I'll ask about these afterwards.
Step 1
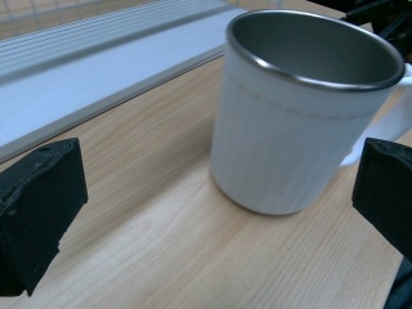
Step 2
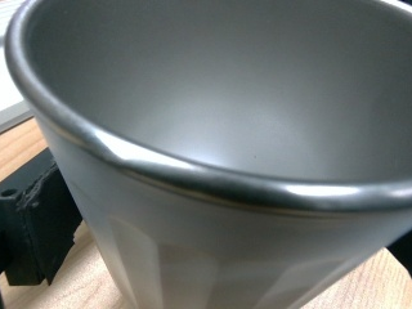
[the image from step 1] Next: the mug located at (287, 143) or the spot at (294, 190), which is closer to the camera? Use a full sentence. Looking at the mug located at (287, 143) and the spot at (294, 190), what sits nearer the lens is the mug located at (287, 143).
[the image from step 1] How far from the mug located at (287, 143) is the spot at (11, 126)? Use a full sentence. The vector from the spot at (11, 126) to the mug located at (287, 143) has a length of 20.0 cm.
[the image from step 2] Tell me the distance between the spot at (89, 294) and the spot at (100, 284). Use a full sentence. The actual distance between the spot at (89, 294) and the spot at (100, 284) is close to 0.6 cm.
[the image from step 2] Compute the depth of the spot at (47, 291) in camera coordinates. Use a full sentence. The camera is separated from the spot at (47, 291) by 11.1 cm.
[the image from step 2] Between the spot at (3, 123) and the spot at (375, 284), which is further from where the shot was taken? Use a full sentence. Measured from the camera, the farther of the spot at (375, 284) and the spot at (3, 123) is the spot at (3, 123).
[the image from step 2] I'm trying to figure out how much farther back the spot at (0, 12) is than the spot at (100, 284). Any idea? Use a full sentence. Compared with the spot at (100, 284), the spot at (0, 12) is farther from the lens by 13.3 cm.
